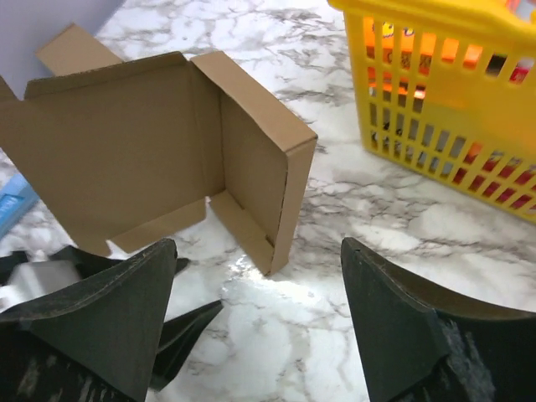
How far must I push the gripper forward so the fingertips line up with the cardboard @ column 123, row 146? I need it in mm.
The cardboard @ column 123, row 146: 161mm.

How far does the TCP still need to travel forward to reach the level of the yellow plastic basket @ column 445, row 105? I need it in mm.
That'd be 158mm.

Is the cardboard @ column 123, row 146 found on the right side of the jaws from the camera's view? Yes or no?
No

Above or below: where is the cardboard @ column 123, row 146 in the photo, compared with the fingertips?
In the photo, the cardboard @ column 123, row 146 is above the fingertips.

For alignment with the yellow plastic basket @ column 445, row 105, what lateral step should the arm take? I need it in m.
It comes to 0.155m to the right.

